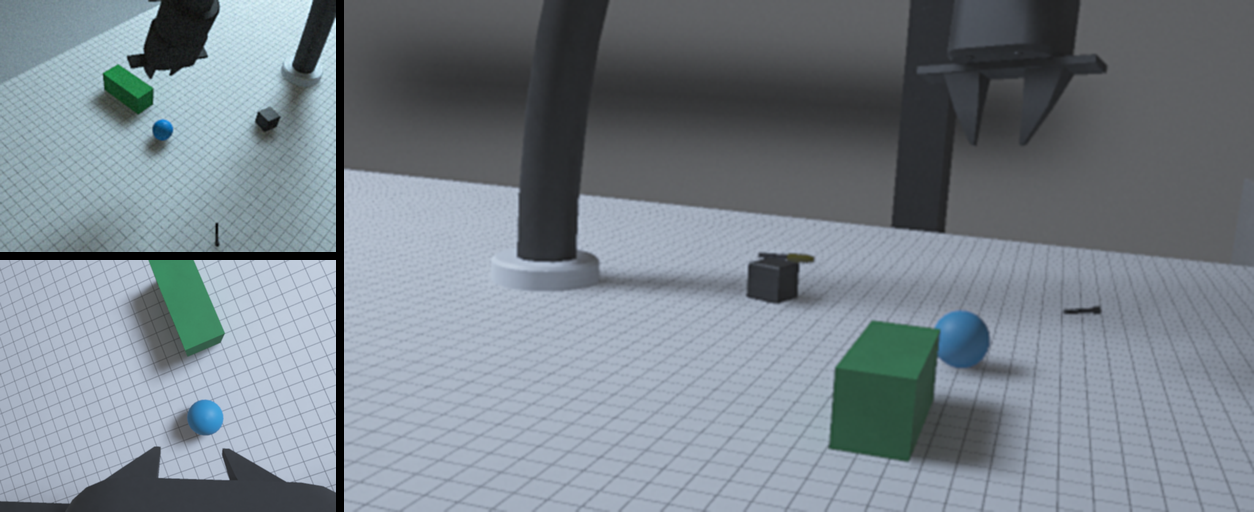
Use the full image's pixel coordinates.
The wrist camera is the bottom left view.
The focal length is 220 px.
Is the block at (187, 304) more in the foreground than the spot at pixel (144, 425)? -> yes
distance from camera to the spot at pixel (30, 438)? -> around 0.295 m
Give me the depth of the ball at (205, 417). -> around 0.226 m
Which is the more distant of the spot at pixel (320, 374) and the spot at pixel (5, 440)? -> the spot at pixel (5, 440)
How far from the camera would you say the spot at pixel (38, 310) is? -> around 0.298 m
